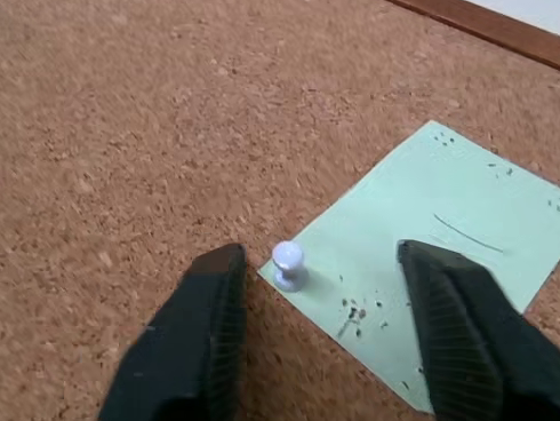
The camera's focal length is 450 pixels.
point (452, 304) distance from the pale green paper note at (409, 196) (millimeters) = 41
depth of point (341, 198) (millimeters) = 117
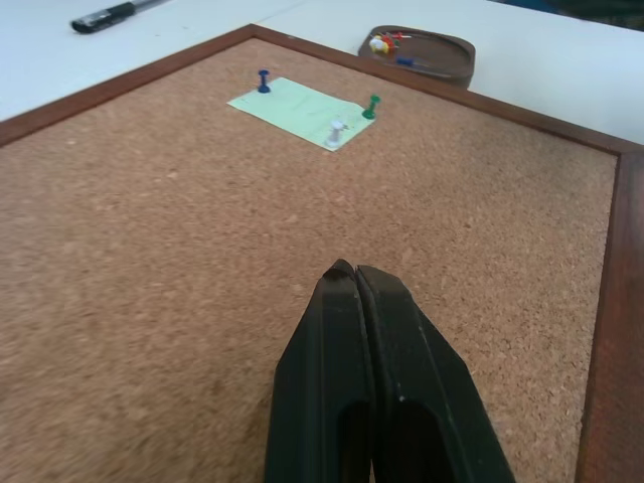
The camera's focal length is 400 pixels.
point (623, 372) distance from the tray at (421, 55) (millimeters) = 262
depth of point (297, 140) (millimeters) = 205
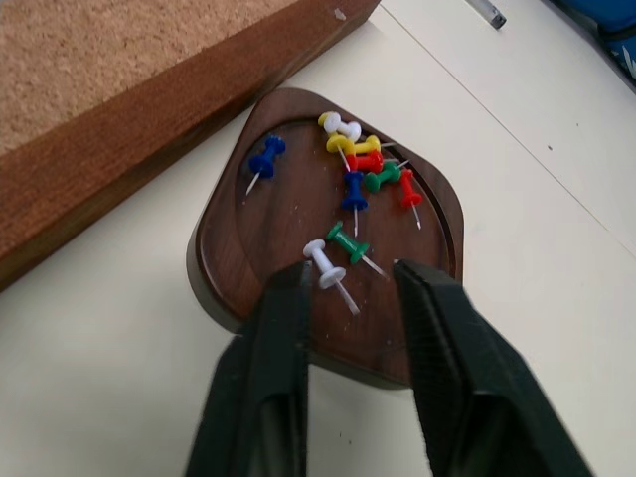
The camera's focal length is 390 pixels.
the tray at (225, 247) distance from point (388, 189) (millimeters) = 78
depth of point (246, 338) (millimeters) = 74
